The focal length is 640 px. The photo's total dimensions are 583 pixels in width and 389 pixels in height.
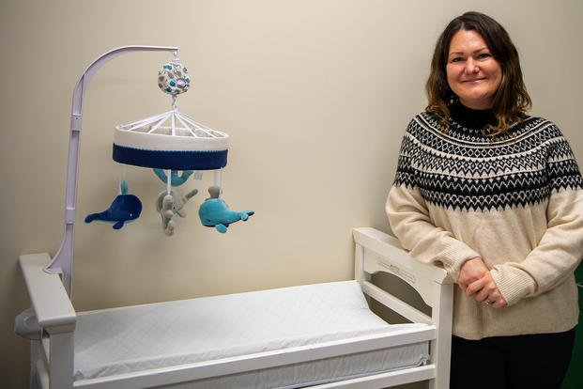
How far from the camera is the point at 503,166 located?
160 cm

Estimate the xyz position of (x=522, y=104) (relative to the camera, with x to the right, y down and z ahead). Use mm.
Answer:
(621, -241, 1717)

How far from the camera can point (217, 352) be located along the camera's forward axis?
1442 millimetres

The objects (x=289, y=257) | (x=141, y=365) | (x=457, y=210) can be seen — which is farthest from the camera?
(x=289, y=257)

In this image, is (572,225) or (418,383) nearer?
(572,225)

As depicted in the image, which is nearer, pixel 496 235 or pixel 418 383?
pixel 496 235

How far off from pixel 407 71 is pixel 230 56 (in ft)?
2.00

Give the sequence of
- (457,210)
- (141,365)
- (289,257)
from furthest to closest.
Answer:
(289,257)
(457,210)
(141,365)

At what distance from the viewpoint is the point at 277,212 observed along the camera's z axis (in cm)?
193

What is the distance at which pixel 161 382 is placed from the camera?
1326mm

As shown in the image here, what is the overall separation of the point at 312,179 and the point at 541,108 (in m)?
0.93

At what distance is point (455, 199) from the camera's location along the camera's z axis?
162cm

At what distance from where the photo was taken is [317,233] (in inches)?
78.8

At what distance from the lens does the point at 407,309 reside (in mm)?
1812

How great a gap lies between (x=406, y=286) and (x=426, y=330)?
526mm

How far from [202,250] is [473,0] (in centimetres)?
122

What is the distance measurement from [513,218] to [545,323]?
28 centimetres

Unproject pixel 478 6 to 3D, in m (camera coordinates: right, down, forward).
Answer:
(0.63, -0.63, 2.14)

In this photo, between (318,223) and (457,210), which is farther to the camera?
(318,223)

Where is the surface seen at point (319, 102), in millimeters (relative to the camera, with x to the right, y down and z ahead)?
(85, -277, 1932)

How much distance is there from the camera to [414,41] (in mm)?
2047

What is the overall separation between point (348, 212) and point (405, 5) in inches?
26.7

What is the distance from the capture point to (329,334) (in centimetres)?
158
